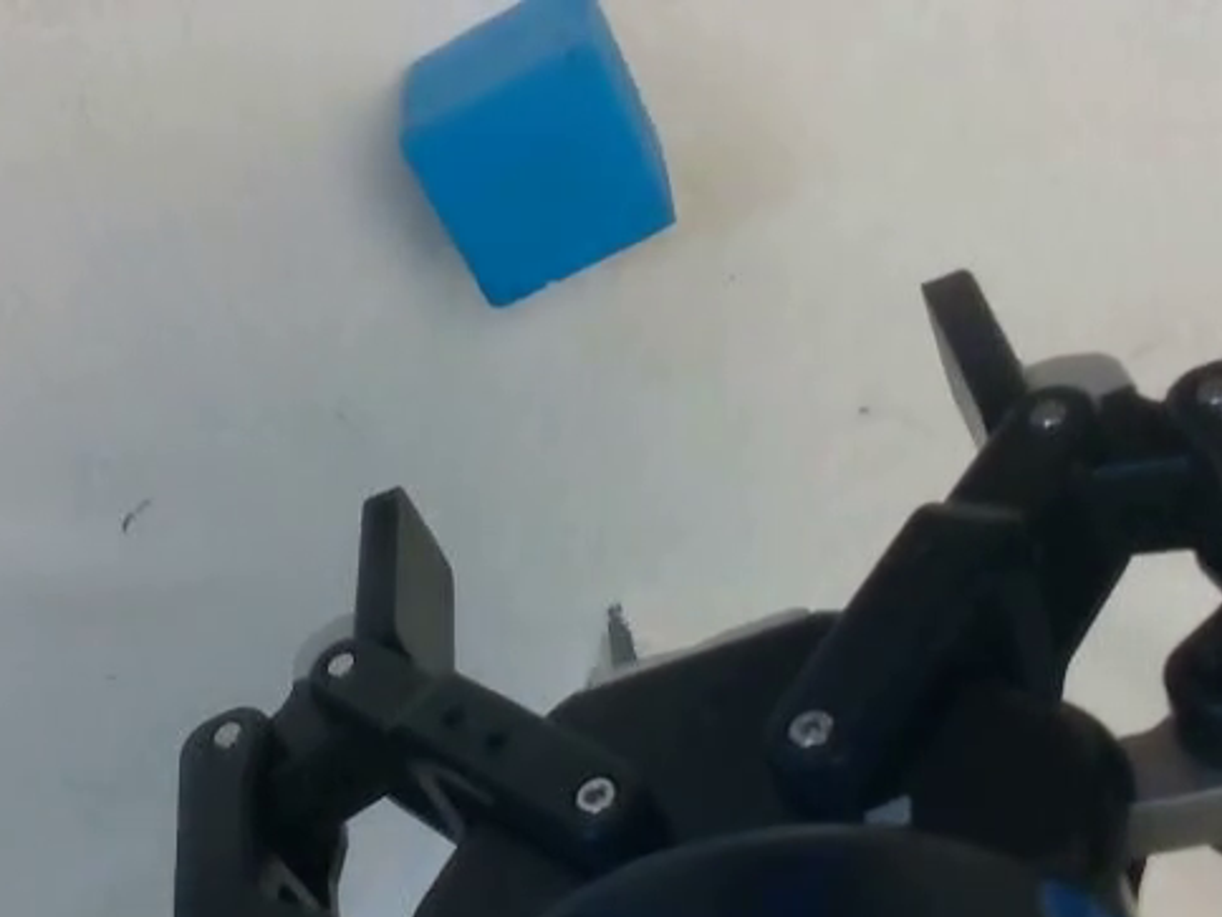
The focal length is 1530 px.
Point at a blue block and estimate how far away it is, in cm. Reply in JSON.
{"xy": [533, 152], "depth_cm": 35.6}
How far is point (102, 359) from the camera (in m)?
0.449
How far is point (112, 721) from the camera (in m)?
0.537
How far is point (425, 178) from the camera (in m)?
0.360
